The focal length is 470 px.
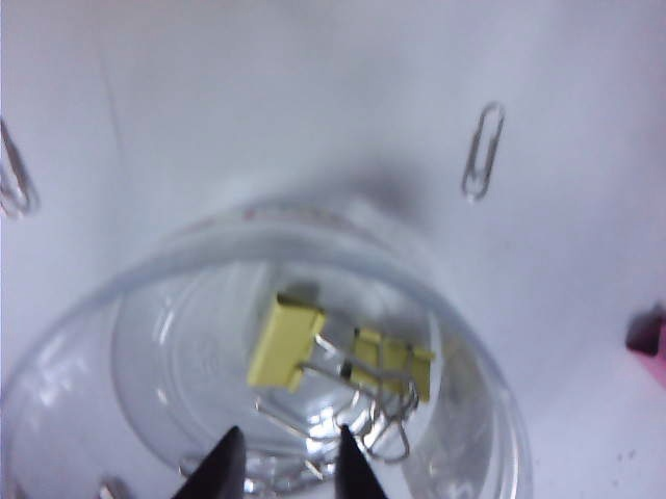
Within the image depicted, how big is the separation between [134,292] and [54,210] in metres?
0.032

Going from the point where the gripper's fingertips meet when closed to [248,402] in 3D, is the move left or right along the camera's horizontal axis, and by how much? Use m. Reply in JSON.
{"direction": "left", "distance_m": 0.020}

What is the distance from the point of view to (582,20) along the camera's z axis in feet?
0.459

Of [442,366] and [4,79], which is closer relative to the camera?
[4,79]

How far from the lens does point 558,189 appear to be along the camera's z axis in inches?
5.85

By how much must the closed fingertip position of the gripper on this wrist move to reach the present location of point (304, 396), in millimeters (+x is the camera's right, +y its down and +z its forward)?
(-2, 10, 56)

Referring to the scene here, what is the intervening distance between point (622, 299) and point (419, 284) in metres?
0.070

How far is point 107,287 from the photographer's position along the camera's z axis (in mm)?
140

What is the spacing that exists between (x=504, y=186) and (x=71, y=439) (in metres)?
0.156

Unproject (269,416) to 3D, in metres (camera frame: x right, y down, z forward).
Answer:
(-0.022, 0.054, 0.151)

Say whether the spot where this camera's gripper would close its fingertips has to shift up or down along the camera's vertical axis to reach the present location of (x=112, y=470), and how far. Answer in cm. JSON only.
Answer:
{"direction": "down", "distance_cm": 3.4}

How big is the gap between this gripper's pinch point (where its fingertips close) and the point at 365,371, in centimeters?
5.4

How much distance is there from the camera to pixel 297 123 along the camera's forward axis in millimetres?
137

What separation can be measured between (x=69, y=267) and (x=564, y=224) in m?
0.151

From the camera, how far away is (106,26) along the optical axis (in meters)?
0.127

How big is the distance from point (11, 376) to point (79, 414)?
0.023 metres

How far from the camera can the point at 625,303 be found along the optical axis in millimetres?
159

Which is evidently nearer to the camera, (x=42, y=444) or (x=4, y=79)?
(x=4, y=79)

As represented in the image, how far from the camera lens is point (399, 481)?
6.41 inches

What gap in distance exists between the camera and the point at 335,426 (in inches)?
6.09

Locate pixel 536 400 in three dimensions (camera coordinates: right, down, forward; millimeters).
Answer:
(67, 52, 162)

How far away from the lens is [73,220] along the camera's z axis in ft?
0.445

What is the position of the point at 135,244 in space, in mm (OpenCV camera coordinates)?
(-59, -1, 139)

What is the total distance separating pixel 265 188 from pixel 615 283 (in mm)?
118

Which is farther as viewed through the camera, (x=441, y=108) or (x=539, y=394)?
(x=539, y=394)
